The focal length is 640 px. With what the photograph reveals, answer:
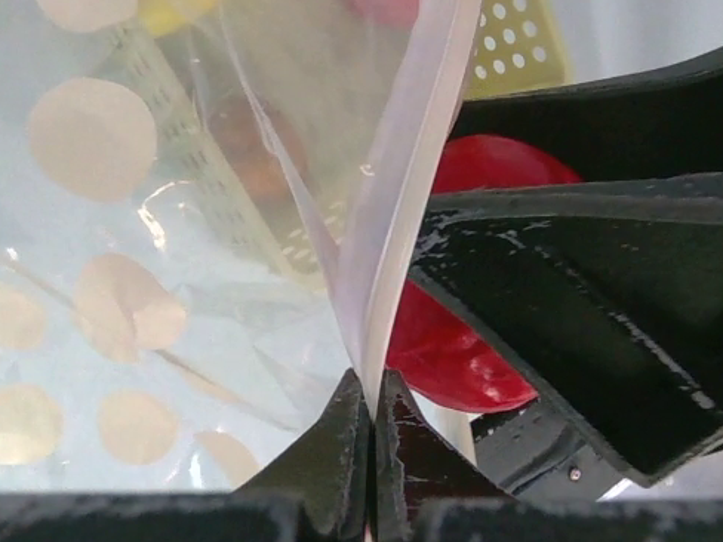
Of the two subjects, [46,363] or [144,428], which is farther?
[144,428]

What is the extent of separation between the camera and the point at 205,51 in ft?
1.011

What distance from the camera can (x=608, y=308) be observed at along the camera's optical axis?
0.414 ft

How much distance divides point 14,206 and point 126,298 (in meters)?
0.063

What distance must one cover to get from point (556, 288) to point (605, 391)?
26mm

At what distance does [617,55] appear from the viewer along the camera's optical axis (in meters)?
0.503

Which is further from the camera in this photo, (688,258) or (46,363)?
(46,363)

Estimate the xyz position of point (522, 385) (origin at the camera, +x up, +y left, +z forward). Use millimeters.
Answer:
(-29, -41, 160)

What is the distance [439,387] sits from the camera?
164 millimetres

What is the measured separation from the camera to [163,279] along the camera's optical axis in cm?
31.8

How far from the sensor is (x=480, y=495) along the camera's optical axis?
0.079 m

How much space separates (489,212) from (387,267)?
24 millimetres

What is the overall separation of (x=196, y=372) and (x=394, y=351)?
0.656ft

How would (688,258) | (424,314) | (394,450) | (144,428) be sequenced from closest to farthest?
(394,450)
(688,258)
(424,314)
(144,428)

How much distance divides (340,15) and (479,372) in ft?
0.707

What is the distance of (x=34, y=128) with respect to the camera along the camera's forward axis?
28.9cm

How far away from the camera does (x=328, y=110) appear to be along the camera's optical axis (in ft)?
1.043

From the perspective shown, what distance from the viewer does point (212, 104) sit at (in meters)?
0.311

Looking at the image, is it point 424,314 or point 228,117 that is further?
point 228,117

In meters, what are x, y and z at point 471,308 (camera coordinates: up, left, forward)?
(-0.008, -0.024, 0.136)

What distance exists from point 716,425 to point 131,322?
0.880 ft

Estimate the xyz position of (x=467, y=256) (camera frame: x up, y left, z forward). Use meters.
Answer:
(0.003, -0.022, 0.131)

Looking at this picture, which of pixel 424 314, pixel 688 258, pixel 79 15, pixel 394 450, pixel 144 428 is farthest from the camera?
pixel 144 428
